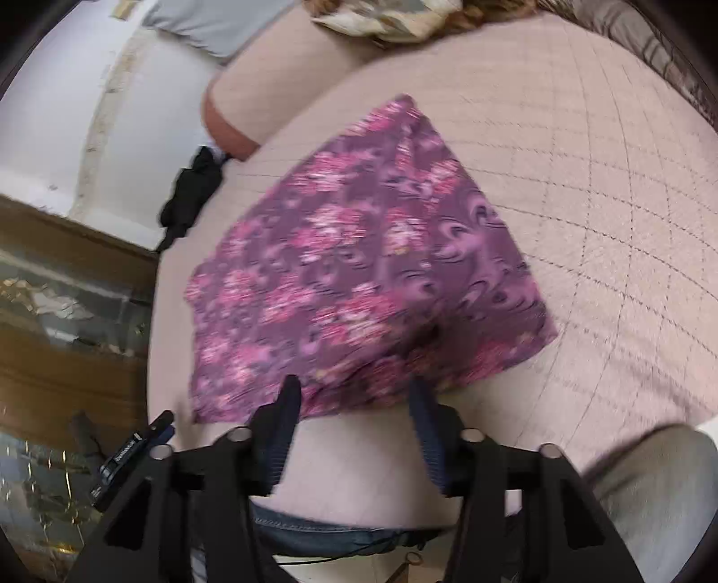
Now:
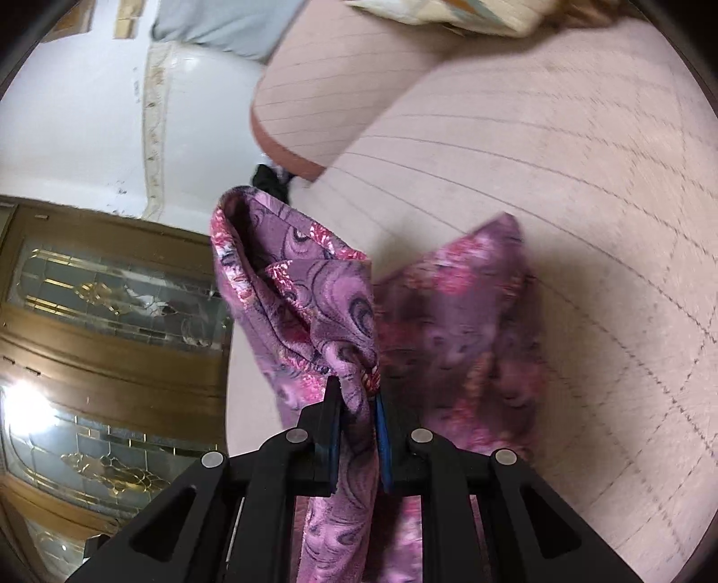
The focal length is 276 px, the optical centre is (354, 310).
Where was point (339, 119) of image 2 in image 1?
[282, 104]
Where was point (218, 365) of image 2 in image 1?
[134, 373]
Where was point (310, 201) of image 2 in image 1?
[248, 167]
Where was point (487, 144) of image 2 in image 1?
[392, 88]
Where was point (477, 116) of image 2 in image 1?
[386, 80]
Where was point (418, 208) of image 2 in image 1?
[351, 122]
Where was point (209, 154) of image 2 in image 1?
[145, 150]
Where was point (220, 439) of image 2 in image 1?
hidden
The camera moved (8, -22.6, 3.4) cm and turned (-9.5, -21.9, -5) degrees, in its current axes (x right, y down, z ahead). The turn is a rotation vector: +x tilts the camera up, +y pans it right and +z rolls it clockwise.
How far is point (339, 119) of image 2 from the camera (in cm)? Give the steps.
Match in image 1: (282, 104)
Lens distortion: too large to triangulate
Depth ~ 37.8 cm
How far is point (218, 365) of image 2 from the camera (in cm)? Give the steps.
Match in image 1: (134, 373)
Lens distortion: too large to triangulate
Depth ~ 115.8 cm
